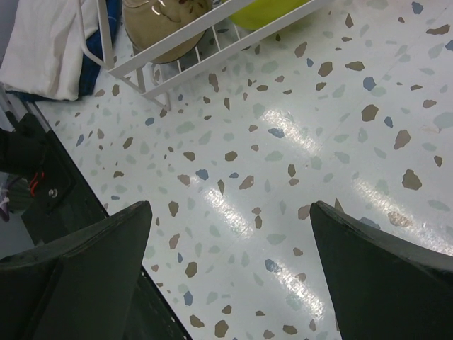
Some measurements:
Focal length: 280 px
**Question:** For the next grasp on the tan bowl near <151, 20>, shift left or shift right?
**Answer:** left

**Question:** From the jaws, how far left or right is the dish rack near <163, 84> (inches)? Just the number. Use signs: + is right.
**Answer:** -3.1

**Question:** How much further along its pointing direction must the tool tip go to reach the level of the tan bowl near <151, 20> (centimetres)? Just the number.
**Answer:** 23.5

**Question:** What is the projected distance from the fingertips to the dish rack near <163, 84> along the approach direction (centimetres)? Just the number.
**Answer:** 20.5

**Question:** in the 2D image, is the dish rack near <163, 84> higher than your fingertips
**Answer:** yes

